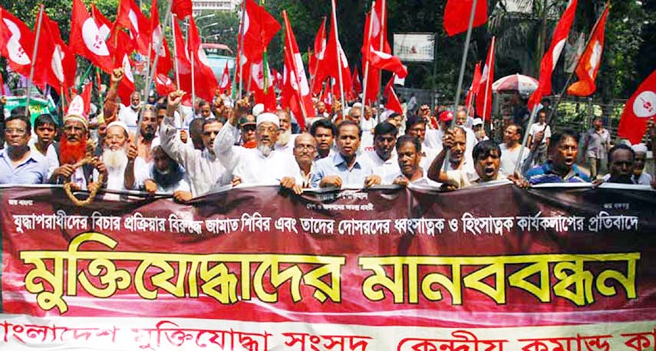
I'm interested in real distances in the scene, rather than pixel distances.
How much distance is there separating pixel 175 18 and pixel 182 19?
140cm

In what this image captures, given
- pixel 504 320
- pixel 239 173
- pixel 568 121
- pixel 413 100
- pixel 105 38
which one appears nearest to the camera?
pixel 504 320

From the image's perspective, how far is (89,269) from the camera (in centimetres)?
568

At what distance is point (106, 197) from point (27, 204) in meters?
0.49

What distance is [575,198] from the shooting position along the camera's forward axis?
5.39m

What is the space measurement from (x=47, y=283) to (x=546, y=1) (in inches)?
664

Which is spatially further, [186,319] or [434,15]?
[434,15]

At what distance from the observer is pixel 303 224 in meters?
5.57

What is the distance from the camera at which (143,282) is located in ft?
18.5

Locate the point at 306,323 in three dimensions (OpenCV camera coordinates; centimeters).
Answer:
(-12, 85, 546)

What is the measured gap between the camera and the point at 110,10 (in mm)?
36969

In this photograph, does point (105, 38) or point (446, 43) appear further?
point (446, 43)

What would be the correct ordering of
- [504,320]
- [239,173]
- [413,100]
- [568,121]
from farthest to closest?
[413,100]
[568,121]
[239,173]
[504,320]

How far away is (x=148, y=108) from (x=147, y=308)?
3.71 meters

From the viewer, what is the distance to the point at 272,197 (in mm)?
5602

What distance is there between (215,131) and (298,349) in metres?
2.02

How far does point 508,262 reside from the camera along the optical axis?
5.39m

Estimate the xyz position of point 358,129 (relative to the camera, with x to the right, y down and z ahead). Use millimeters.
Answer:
(222, -330, 6883)

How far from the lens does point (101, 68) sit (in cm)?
972

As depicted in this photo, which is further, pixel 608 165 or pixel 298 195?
pixel 608 165

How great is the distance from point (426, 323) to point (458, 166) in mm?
2061

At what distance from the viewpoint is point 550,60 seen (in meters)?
7.24

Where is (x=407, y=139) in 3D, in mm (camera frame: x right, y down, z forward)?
(511, -235, 6148)
